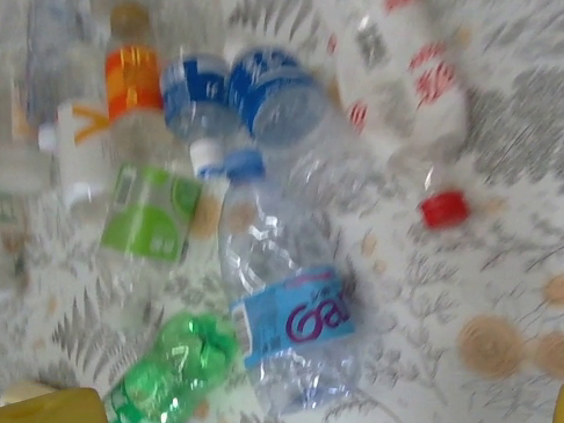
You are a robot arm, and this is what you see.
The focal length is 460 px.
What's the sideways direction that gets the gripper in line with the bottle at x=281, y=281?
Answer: left
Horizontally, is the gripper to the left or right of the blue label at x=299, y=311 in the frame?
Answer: right
